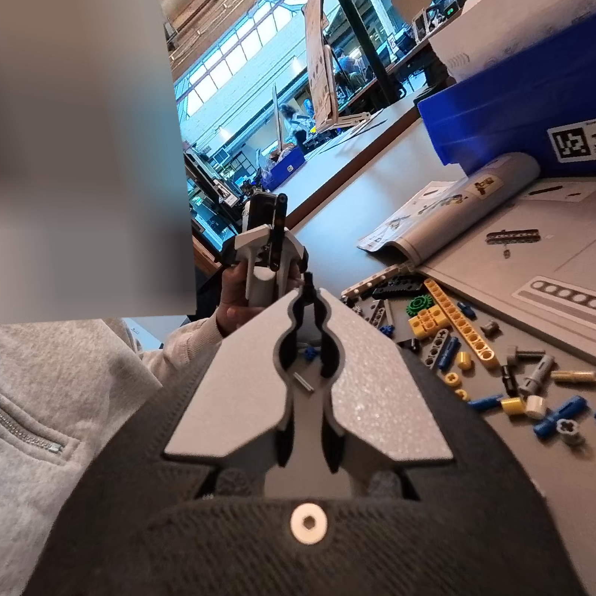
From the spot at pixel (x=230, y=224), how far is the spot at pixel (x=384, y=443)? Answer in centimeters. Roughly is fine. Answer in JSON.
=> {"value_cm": 278}
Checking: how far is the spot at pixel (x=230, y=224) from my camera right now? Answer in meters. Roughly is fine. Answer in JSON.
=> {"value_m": 2.69}
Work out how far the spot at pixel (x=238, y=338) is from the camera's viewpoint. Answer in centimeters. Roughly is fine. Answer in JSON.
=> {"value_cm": 10}
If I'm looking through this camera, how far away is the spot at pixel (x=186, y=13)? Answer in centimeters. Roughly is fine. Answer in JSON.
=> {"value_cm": 491}
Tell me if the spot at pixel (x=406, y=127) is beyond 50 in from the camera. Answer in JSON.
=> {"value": false}
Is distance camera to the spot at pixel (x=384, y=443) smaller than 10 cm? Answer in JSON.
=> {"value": true}
